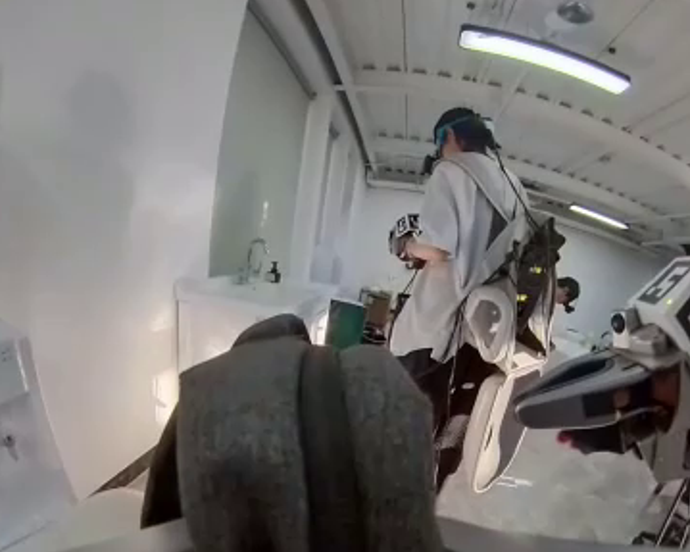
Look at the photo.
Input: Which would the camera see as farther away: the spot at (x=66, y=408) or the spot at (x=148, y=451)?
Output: The spot at (x=148, y=451).
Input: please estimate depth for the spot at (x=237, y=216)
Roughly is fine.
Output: ~69 inches.
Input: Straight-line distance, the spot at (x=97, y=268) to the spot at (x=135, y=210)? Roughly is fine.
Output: ~10 inches.
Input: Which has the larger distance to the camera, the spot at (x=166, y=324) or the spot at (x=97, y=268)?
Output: The spot at (x=166, y=324).
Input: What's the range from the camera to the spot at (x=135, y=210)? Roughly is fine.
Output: ~34 inches.
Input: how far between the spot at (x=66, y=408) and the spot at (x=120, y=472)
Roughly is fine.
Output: ~16 inches.
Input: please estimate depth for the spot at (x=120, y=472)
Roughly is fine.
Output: ~29 inches.
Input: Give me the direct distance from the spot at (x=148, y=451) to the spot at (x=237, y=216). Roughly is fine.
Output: ~55 inches.
